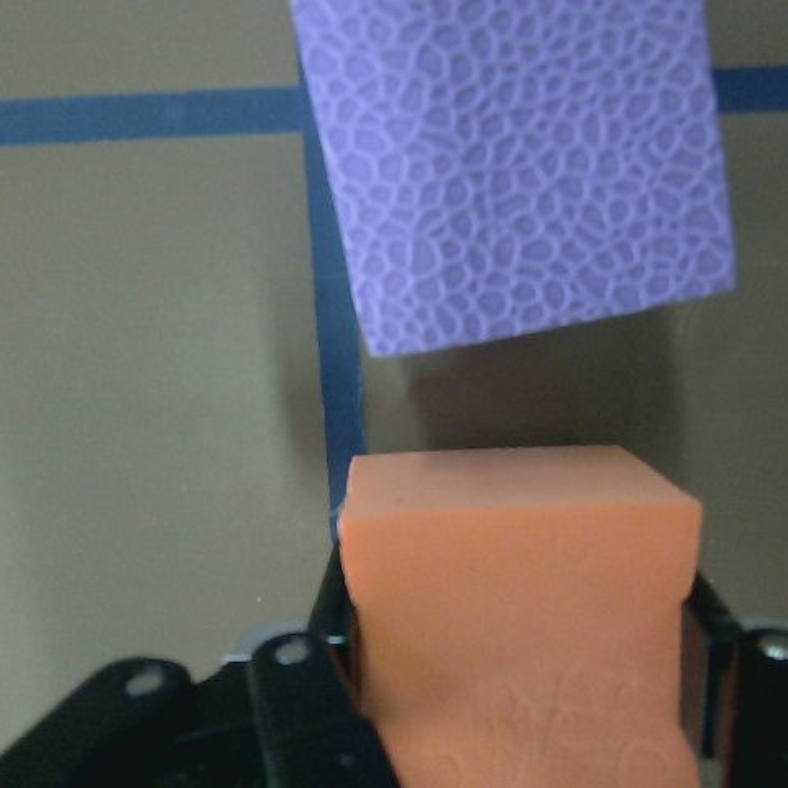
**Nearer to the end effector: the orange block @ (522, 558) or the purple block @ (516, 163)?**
The closer one is the orange block.

